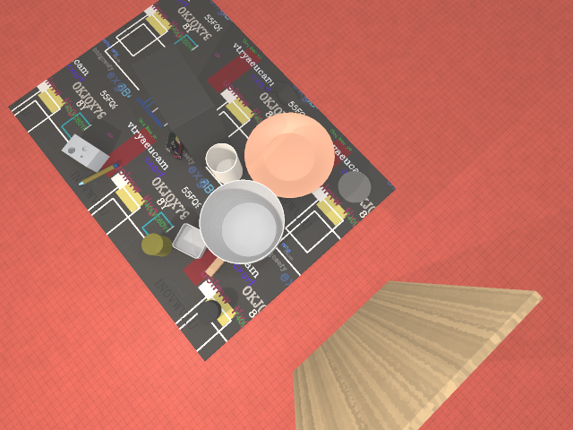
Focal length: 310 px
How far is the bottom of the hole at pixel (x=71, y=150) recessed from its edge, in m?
0.013 m
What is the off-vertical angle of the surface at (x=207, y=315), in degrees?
90°
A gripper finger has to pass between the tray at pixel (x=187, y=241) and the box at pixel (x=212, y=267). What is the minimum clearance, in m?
0.034 m
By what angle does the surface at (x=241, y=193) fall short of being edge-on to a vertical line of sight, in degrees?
11°
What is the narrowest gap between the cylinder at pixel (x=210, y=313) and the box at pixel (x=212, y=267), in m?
0.056 m
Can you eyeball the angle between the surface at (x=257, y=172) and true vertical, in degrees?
70°
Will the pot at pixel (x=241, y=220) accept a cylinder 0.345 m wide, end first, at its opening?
No
